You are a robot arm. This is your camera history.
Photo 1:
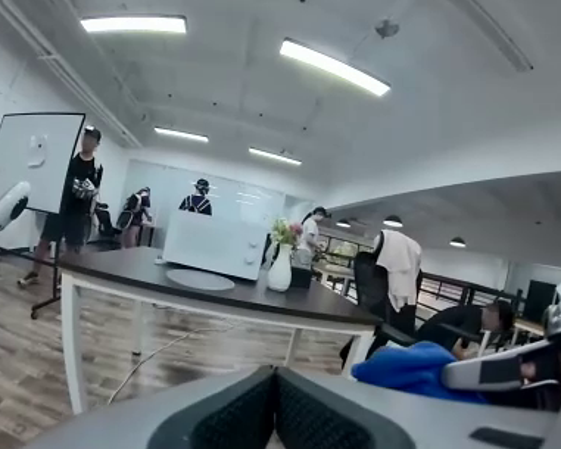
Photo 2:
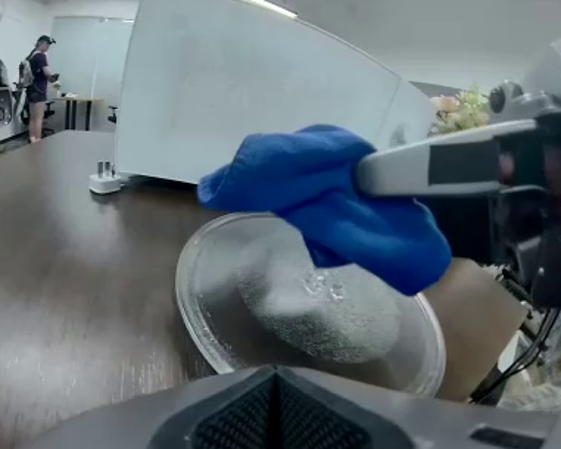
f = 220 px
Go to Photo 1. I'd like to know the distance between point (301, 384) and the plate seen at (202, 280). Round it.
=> 0.8 m
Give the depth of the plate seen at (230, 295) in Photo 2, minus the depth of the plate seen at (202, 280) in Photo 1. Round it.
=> -0.6 m
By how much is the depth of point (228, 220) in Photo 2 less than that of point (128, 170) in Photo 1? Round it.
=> 4.9 m
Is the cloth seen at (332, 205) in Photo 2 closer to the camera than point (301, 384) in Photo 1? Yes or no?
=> No
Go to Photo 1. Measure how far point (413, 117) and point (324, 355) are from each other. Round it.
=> 3.7 m
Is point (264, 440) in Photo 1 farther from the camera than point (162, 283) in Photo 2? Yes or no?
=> No
